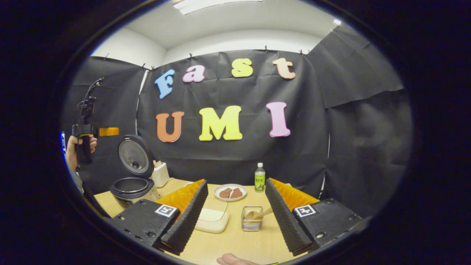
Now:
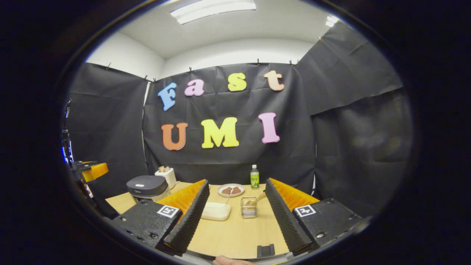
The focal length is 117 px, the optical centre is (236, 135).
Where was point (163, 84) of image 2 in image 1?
[161, 72]
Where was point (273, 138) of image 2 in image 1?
[283, 132]
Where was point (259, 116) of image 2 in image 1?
[268, 105]
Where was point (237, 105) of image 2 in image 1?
[242, 92]
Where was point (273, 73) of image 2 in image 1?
[283, 60]
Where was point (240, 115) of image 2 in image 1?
[245, 103]
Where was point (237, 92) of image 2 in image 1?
[242, 78]
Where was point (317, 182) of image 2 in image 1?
[327, 184]
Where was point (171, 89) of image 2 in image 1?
[169, 76]
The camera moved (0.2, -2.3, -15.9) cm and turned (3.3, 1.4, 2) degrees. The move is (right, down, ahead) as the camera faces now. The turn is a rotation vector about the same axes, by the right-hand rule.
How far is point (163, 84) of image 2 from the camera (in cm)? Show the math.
Same point in image 1: (161, 72)
Lens distortion: too large to triangulate
Depth by eye ≈ 116.9 cm
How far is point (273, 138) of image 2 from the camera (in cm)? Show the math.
Same point in image 1: (283, 132)
Lens distortion: small
With the camera's turn undone = (283, 132) rotated by (-3.3, -1.4, -2) degrees = (280, 137)
Disparity in x = 280 - 273 = 7 px, too small to triangulate
Depth by eye ≈ 101.2 cm
